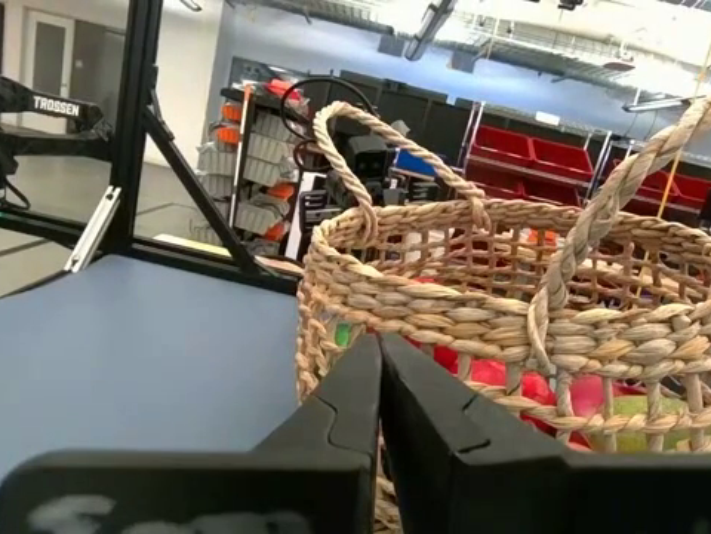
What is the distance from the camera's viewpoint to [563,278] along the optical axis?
0.21 meters

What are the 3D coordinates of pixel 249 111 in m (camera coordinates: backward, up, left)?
(-2.586, 0.837, 0.575)

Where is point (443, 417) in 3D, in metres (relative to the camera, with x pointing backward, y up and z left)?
(-0.068, -0.021, -0.012)

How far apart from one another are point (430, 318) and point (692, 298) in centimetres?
23.7

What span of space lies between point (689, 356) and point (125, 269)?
66.8 cm

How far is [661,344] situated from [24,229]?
0.85 m

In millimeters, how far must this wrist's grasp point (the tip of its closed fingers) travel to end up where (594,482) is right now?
75

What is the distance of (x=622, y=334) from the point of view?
0.22m

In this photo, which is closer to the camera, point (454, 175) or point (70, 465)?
point (70, 465)

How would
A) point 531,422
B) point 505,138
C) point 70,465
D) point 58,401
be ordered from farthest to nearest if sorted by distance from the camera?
point 505,138, point 58,401, point 531,422, point 70,465

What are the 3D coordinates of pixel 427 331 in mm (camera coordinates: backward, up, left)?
(-242, -32, -35)

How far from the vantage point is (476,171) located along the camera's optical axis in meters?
3.79

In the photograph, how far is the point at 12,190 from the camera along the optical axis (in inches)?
29.90

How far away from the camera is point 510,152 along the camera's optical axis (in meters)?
3.75

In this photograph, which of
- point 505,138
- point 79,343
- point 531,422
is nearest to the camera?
point 531,422

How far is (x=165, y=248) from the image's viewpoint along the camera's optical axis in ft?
2.54

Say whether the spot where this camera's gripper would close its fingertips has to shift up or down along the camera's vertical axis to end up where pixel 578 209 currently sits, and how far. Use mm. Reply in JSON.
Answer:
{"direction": "up", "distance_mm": 67}

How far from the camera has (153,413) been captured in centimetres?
38.1

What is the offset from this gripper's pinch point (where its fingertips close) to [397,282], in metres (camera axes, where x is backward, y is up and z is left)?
(-0.144, 0.011, -0.017)

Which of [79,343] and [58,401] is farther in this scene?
[79,343]

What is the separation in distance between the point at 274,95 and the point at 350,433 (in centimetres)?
280.1

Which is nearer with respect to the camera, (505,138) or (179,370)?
(179,370)

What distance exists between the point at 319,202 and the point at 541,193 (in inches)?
138.49

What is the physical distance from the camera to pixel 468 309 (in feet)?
0.77

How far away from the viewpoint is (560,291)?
0.22 meters

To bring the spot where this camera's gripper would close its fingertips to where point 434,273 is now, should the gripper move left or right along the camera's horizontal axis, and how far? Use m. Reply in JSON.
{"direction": "right", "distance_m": 0.067}

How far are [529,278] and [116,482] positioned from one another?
1.503 feet
